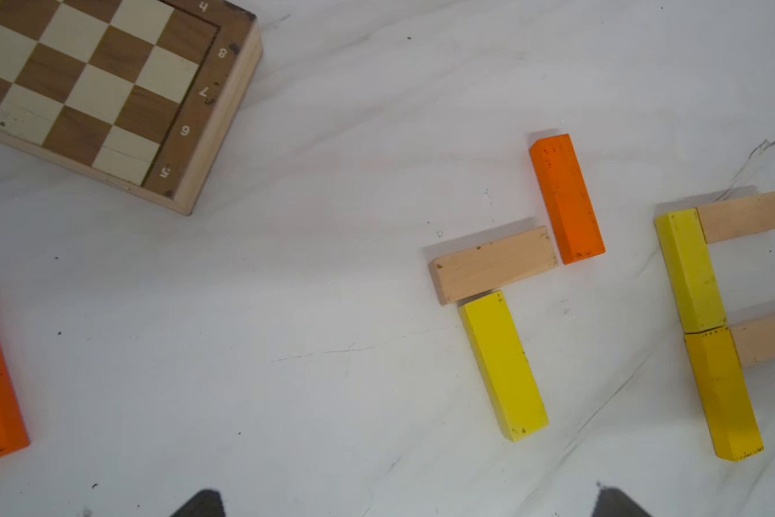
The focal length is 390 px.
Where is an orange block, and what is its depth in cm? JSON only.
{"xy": [567, 200], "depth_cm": 28.3}
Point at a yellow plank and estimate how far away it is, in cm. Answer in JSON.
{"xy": [487, 318], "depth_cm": 25.7}
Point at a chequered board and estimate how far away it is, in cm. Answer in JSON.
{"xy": [45, 47], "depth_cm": 20.9}
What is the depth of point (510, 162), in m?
0.295
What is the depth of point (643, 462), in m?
0.282
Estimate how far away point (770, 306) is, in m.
0.327
